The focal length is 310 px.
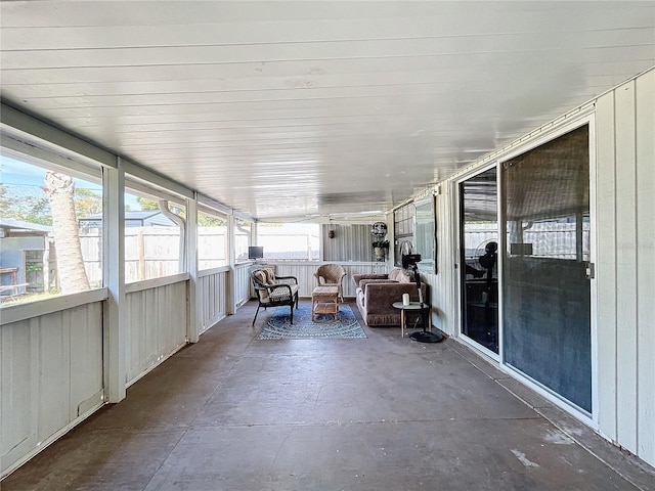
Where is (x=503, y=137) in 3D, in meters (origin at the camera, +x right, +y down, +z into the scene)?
(1.45, -0.89, 2.56)

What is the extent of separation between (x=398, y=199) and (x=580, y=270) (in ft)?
13.0

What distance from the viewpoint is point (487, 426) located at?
2.13 m

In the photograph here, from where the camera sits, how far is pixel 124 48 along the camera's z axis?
50.4 inches

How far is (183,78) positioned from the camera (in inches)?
59.4

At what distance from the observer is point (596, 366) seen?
1992 millimetres

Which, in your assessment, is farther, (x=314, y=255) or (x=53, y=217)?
(x=314, y=255)

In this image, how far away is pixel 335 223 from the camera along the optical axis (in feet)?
26.5

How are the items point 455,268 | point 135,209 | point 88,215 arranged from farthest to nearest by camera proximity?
point 455,268 → point 135,209 → point 88,215

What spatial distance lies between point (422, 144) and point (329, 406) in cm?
227

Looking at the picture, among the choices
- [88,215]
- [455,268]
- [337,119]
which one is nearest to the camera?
[337,119]

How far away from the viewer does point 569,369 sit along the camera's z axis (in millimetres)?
2264

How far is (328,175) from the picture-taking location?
11.9ft

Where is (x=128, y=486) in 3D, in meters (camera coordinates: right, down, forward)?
(-1.05, 1.27, 1.64)

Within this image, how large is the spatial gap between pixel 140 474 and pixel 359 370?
1.97 m

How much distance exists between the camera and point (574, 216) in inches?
85.9

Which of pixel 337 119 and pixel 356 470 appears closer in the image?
pixel 356 470

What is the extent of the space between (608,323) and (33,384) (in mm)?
3580

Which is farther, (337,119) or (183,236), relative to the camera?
(183,236)

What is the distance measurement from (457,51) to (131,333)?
3371 millimetres

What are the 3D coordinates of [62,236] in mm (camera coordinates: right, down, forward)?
(-1893, -62, 2221)

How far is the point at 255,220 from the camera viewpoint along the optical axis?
8.21 meters

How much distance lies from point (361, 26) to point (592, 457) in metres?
2.55
